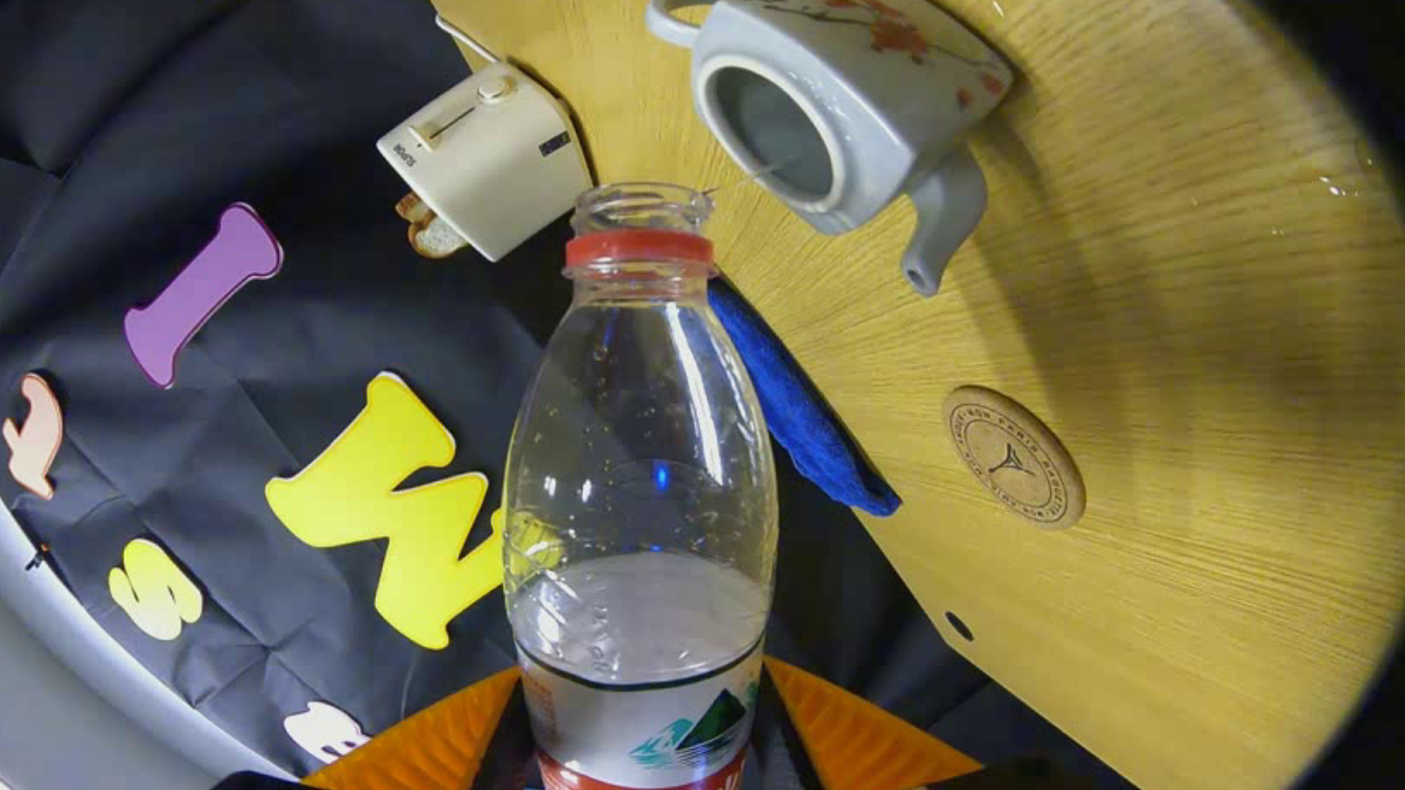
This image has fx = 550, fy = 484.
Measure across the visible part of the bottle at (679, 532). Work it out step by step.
Actual size ~ 5.3 cm
Edges: (504, 532), (776, 532)
Size in pixels = 776 - 504 = 272 px
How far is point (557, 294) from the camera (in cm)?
58.3
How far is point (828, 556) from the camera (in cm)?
62.0
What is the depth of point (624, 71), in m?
0.266
